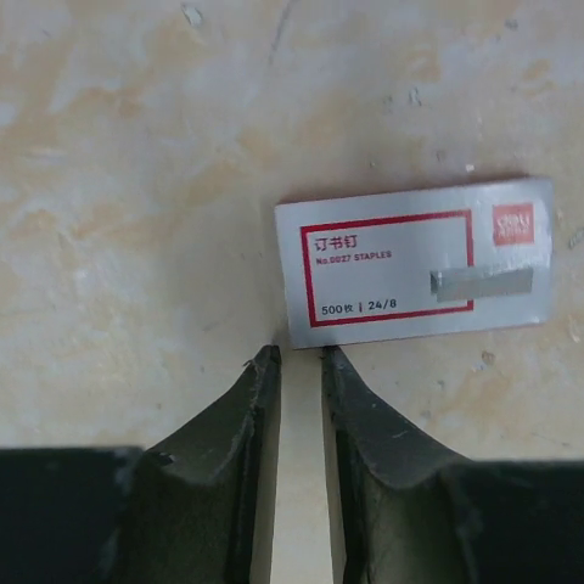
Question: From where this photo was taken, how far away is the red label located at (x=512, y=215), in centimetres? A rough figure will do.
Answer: It's about 13 centimetres away.

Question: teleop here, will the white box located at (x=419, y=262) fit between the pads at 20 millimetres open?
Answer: no

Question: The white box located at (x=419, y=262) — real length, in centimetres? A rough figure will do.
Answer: That's around 7 centimetres.

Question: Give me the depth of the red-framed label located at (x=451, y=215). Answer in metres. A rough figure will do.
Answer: Close to 0.13 metres.

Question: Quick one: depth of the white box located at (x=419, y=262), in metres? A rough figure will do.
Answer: The depth is 0.13 metres.

